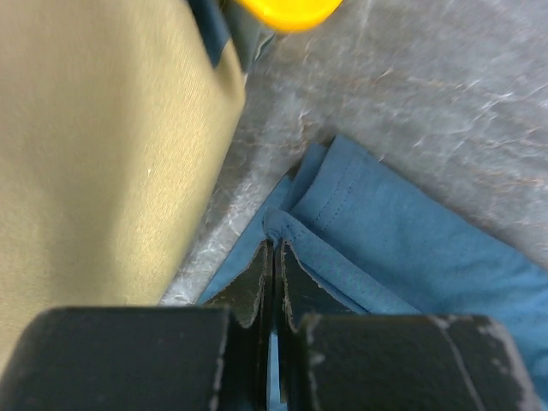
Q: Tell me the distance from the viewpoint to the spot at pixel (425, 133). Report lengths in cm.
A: The depth is 17.7 cm.
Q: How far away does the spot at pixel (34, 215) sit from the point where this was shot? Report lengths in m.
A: Roughly 0.085 m.
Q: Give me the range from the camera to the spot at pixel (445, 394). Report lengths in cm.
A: Roughly 2.9 cm.
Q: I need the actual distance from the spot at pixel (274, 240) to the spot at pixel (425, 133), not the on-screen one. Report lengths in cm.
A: About 10.1 cm, straight-line.
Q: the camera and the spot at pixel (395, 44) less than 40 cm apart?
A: Yes.
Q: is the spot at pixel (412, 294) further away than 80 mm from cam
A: Yes.
